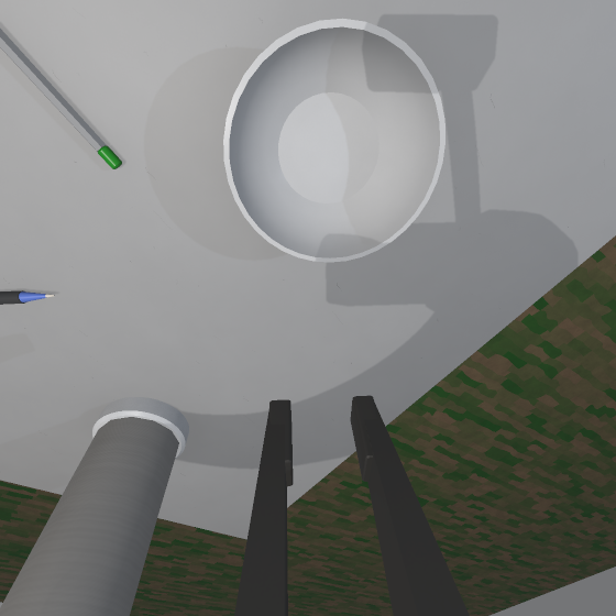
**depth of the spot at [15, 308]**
approx. 27.0 cm

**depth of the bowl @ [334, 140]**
approx. 21.1 cm

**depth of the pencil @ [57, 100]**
approx. 19.0 cm

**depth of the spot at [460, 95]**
approx. 20.4 cm

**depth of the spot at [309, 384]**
approx. 33.4 cm

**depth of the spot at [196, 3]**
approx. 17.6 cm

